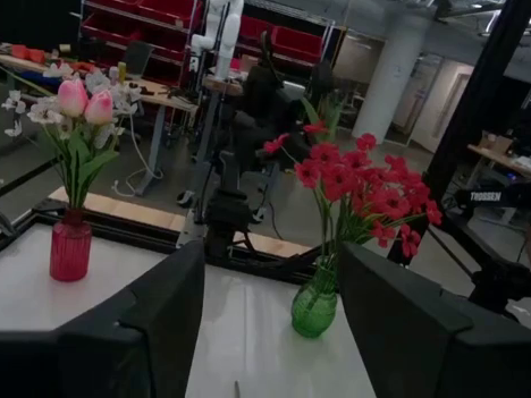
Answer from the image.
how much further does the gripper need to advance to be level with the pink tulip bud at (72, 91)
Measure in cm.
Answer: 36.3 centimetres
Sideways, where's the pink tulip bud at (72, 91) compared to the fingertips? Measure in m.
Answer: Left by 0.218 metres
